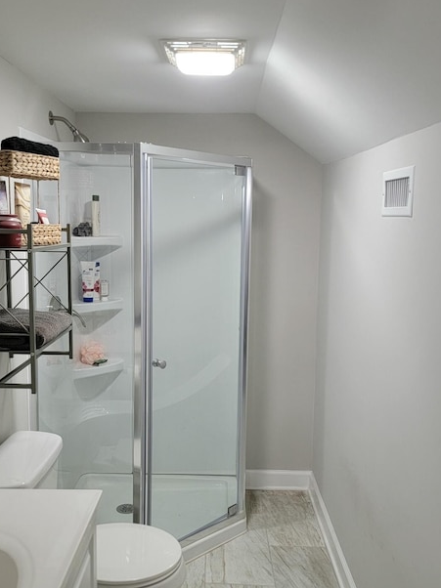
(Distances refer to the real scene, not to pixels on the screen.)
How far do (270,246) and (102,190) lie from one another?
131 centimetres

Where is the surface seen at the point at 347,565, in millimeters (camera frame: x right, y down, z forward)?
(560, 1196, 2579)

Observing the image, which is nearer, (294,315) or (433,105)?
(433,105)

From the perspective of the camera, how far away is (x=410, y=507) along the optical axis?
70.3 inches

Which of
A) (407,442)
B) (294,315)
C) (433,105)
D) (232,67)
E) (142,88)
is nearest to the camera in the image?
(433,105)

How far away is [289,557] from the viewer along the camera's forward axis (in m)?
2.92

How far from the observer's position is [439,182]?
1.60m

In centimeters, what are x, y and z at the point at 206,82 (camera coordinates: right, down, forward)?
(-6, -94, 255)

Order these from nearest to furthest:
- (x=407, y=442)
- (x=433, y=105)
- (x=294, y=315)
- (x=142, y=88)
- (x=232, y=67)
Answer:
(x=433, y=105) < (x=407, y=442) < (x=232, y=67) < (x=142, y=88) < (x=294, y=315)

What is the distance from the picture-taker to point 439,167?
1.60 m

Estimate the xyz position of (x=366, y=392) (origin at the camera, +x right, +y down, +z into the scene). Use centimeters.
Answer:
(59, 39, 234)

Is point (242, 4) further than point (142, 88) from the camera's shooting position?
No

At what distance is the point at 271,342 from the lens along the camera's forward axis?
3575 mm

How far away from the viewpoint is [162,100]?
2980mm

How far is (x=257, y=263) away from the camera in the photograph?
11.5 feet

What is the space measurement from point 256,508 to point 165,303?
1.48 metres

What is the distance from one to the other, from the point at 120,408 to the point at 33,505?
1.01m

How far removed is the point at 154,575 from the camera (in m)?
2.00

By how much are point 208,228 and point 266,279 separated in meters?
0.77

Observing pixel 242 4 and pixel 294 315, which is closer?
pixel 242 4

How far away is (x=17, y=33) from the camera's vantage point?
1849mm

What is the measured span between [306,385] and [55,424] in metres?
1.64

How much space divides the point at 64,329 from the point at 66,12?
1053mm
